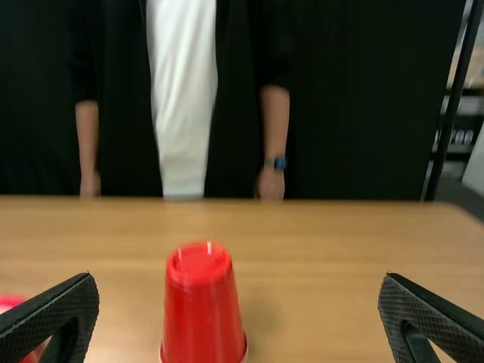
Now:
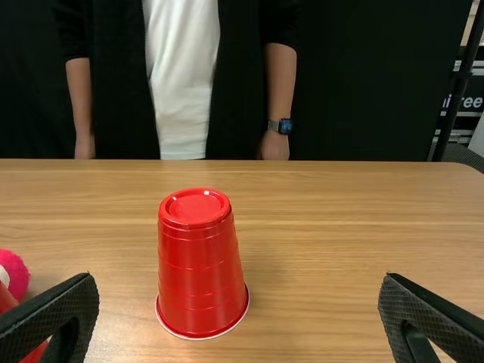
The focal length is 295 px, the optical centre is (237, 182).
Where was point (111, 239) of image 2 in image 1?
[115, 282]
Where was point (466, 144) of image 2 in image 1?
[459, 179]
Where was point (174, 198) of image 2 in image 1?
[179, 253]
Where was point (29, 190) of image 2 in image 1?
[34, 230]
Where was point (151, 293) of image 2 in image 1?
[154, 341]
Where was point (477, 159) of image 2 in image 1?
[470, 192]
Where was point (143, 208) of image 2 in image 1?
[145, 250]
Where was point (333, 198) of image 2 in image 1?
[328, 241]
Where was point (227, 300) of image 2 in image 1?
[227, 351]
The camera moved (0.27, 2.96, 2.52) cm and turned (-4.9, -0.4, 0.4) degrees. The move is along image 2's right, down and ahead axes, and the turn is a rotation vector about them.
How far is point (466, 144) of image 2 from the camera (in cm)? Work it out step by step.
Match in image 1: (459, 179)
Lens distortion: small
Corrected for the turn = (459, 179) rotated by (4.9, 0.4, -0.4) degrees = (463, 152)
Parallax in y = 152 - 144 = 8 px, too small to triangulate
Depth by eye ≈ 190.9 cm
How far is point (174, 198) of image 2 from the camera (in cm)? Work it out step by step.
Match in image 1: (179, 253)
Lens distortion: small
Corrected for the turn = (179, 253) rotated by (4.9, 0.4, -0.4) degrees = (182, 227)
Parallax in y = 227 - 198 = 29 px
Pixels from centre = 227 - 182 = 45 px
Depth = (focal length · move down - pixels from centre · move ahead) / parallax = (295 · 2.96 - 45 · 2.52) / 29 = (873.2 - 113.4) / 29 = 759.8 / 29 = 26.2 cm
